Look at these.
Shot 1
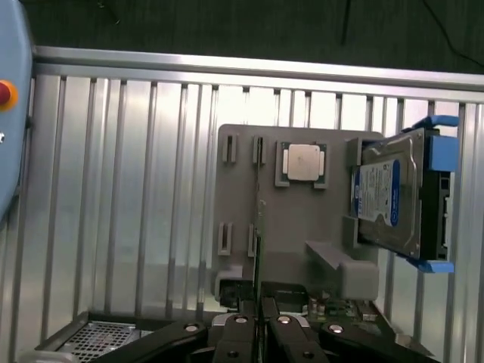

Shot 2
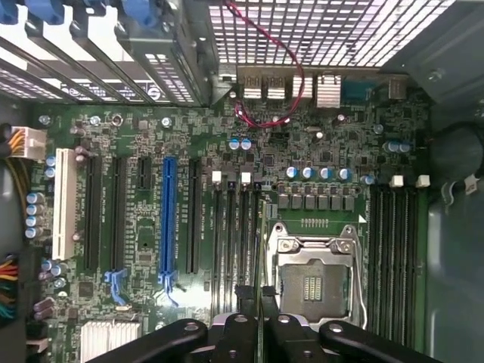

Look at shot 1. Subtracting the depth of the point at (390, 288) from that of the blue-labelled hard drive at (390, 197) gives -11.0 cm.
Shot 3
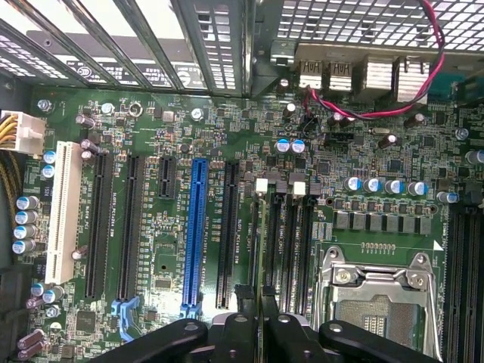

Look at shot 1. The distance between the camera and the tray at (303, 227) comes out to 37.1 cm.
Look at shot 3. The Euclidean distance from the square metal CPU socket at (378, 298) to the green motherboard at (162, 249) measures 13.9 cm.
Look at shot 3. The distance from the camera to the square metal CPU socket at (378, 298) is 18.4 cm.
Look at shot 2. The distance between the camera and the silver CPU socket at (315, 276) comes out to 23.5 cm.
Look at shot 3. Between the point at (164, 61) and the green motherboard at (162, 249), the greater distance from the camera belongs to the green motherboard at (162, 249).
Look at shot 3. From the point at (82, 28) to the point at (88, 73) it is 5.5 cm.
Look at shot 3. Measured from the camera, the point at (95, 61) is 15.4 cm away.
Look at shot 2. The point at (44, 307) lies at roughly 23.3 cm from the camera.
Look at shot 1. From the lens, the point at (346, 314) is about 30.4 cm away.
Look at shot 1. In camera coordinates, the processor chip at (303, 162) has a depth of 35.8 cm.
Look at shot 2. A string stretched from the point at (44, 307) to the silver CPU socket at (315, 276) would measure 21.5 cm.
